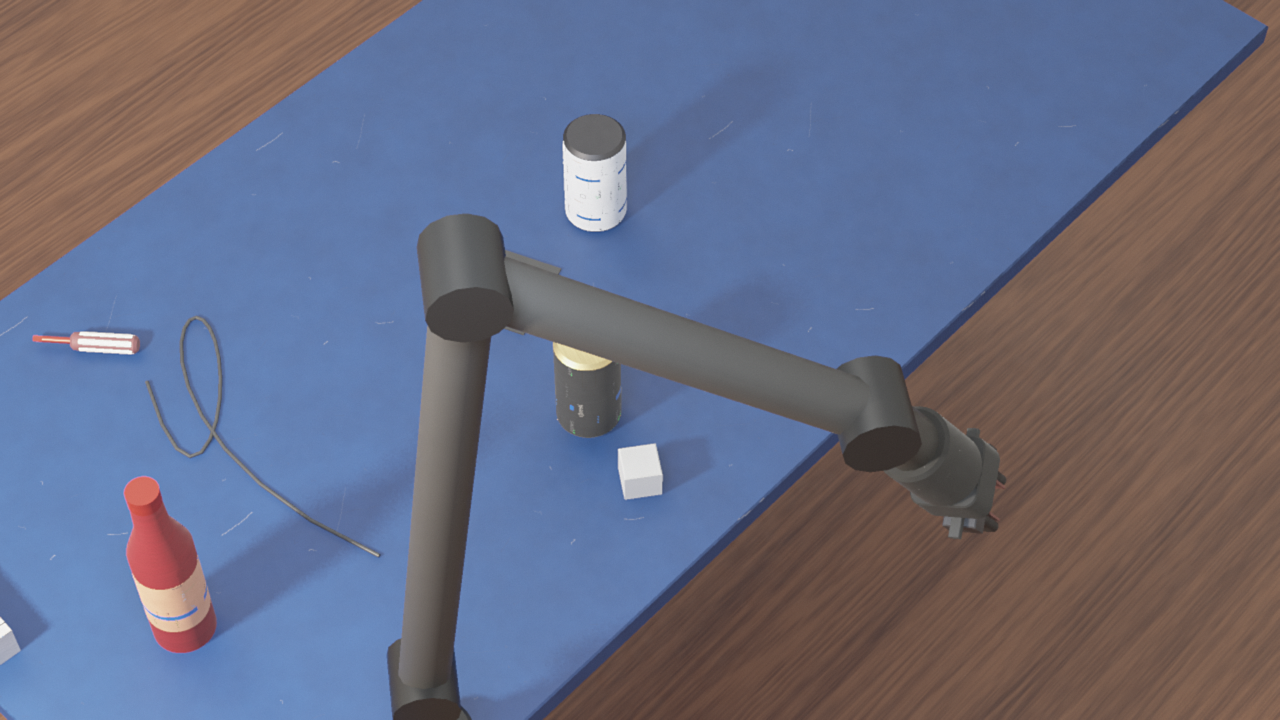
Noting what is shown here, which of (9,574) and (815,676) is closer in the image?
(9,574)

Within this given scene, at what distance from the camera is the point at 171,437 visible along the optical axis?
2.230 m

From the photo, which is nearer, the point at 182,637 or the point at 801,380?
the point at 801,380

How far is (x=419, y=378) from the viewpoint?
2.279 metres

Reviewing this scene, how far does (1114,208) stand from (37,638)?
1829mm

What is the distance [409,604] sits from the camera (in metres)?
1.797

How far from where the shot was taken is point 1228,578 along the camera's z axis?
9.614ft

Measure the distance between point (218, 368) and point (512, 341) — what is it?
303 mm

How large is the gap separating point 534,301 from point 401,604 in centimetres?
70.1

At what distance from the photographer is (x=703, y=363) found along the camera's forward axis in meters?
1.553

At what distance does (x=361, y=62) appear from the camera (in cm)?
254.8

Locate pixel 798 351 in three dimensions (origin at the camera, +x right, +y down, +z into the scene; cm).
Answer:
(16.4, -0.9, 230.1)

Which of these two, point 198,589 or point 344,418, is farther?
point 344,418

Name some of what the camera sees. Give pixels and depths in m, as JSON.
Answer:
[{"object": "can", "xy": [595, 172], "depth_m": 2.315}]

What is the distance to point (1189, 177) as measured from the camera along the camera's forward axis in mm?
3351

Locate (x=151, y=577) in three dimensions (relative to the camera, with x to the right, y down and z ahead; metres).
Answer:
(-0.435, 0.194, 1.978)

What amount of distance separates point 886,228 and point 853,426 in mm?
820

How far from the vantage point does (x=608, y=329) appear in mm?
1519
